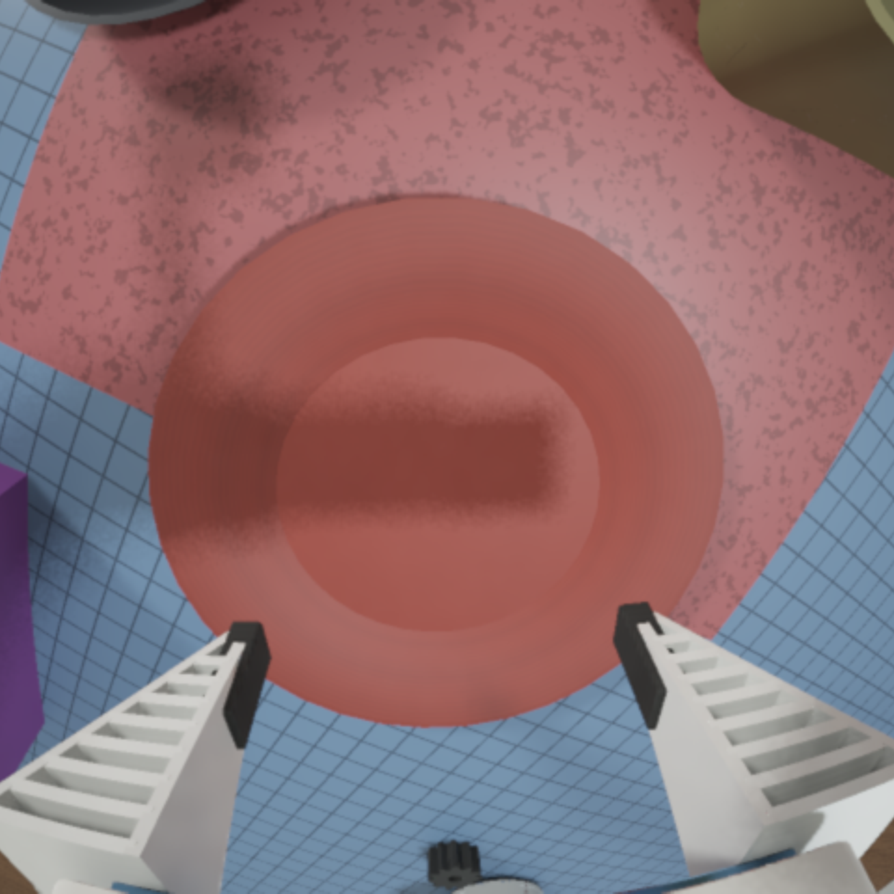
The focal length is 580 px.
**Would the tool's pointing direction hit within 2.9 cm of the plate at <434, 459>?**
yes

**From the fingertips, how far forward (along the gripper axis) is the gear at <453, 865>? (Unit: centimetres)**
4.8

**Are your fingers closer to the surface at <436, 449> or the surface at <514, 108>?**
surface at <436, 449>

**How far away along the pointing direction is the plate at <434, 459> from the gripper fingertips? (Unit: centimetres)**
6.8

**so is the surface at <660, 429> left of the tool tip or what**
no

**The gripper needs to line up with the gear at <453, 865>; what side-to-side move does that take? (Unit: centimetres) Positive means right.**
0.8

**The surface at <660, 429>: still ahead of the fingertips after they advance 10 cm in the direction they face?**
no

